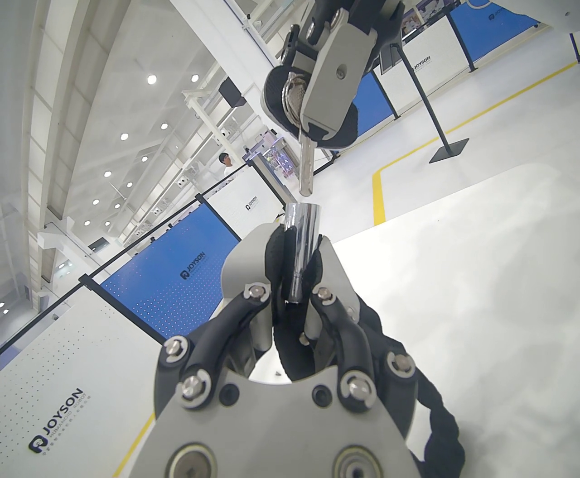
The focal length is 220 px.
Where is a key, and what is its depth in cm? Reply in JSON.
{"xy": [306, 167], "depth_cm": 11.3}
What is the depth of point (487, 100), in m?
2.202
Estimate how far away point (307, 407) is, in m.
0.057
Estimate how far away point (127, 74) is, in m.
4.269
